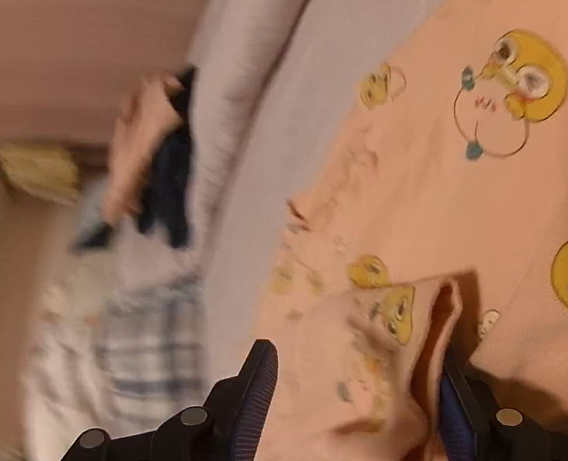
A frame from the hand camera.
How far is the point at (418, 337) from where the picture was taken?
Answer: 9.7cm.
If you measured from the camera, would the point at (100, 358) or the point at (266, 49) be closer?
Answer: The point at (266, 49) is closest.
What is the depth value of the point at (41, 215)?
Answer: About 119.0cm from the camera.
